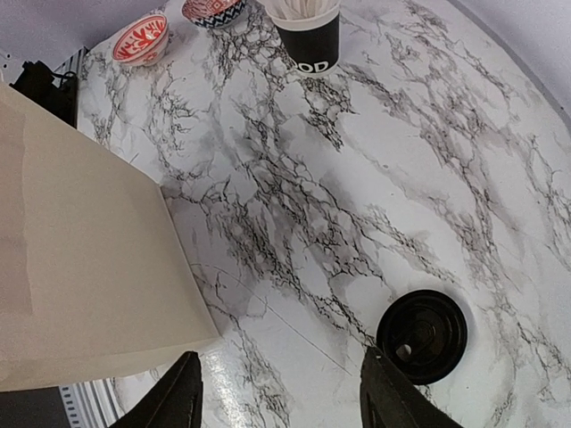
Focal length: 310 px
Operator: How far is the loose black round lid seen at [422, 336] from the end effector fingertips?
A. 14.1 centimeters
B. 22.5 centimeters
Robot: B
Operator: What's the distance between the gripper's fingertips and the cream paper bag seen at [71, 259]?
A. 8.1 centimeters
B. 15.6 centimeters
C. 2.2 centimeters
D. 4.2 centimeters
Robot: B
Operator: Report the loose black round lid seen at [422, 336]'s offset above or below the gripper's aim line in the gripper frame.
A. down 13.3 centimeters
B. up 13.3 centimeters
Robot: A
